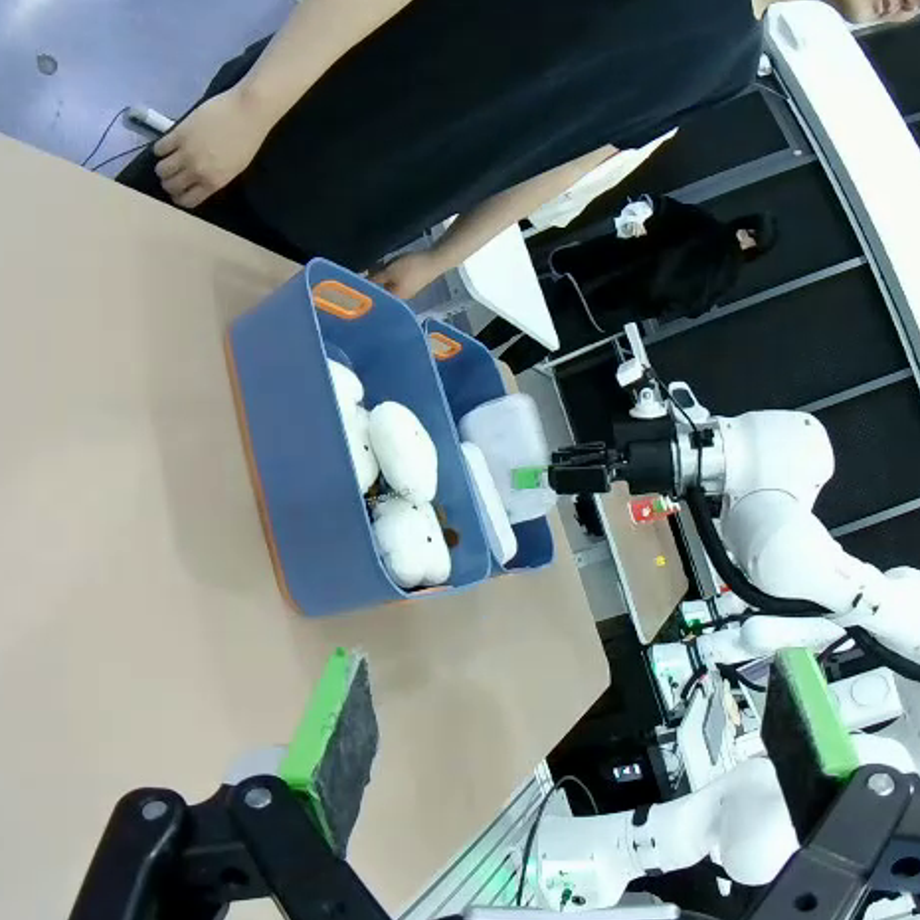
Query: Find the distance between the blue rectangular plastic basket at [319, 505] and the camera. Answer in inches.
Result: Somewhere near 19.4 in.
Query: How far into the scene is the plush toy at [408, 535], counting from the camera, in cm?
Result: It's about 62.2 cm away.
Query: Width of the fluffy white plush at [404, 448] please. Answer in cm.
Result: Looks like 5.2 cm.
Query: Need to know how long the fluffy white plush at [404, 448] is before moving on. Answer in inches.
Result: It's about 3.8 in long.
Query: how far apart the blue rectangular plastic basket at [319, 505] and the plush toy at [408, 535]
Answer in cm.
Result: That's roughly 13.9 cm.
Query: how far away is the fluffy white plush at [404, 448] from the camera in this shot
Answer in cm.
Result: Its depth is about 60.5 cm.
